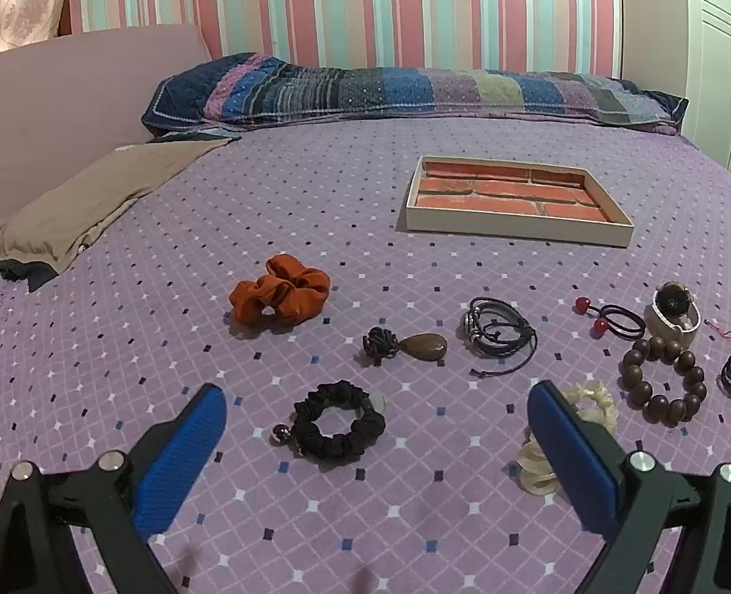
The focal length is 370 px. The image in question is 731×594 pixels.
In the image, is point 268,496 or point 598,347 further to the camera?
point 598,347

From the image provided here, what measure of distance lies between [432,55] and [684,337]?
1759 millimetres

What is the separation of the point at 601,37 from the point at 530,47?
448mm

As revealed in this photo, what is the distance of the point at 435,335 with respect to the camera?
0.314m

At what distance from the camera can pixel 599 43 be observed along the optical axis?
1300 mm

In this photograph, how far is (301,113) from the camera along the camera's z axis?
1.138m

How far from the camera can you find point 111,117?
950 mm

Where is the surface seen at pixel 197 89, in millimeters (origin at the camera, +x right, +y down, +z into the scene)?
(-680, -818, 1193)

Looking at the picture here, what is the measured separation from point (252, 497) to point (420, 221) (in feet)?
1.266

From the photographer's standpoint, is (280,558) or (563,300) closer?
(280,558)

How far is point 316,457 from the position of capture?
0.239m

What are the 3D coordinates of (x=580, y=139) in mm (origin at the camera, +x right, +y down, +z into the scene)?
(648, -467, 899)

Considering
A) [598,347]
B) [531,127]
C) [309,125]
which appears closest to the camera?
[598,347]

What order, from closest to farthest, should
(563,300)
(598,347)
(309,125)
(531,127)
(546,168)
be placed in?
(598,347)
(563,300)
(546,168)
(531,127)
(309,125)

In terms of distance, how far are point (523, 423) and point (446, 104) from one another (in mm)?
1128

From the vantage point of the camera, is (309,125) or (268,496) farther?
(309,125)

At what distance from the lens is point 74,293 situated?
16.30 inches

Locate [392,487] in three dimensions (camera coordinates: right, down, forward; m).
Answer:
(0.017, 0.127, 0.221)

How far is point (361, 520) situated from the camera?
205 mm

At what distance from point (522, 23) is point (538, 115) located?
790 millimetres

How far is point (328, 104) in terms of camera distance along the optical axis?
112.6 centimetres

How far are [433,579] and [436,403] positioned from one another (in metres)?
0.132

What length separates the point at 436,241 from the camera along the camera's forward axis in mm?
465
